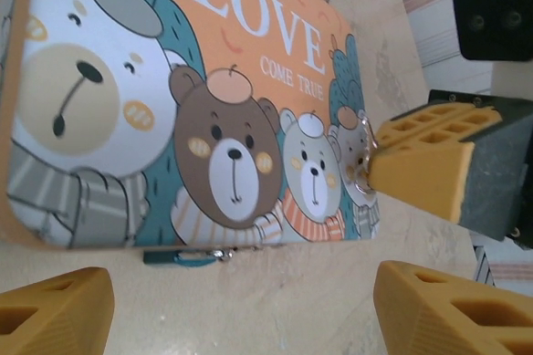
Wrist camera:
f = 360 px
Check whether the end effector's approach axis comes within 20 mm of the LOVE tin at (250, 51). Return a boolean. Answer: false
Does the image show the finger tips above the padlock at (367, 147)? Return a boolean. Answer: false
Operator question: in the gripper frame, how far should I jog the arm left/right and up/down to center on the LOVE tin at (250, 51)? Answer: 4 mm to the right and 46 mm up
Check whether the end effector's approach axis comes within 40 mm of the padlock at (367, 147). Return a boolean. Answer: false
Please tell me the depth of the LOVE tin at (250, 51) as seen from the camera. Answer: 136 mm
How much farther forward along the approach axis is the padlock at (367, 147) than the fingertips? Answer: 81 mm
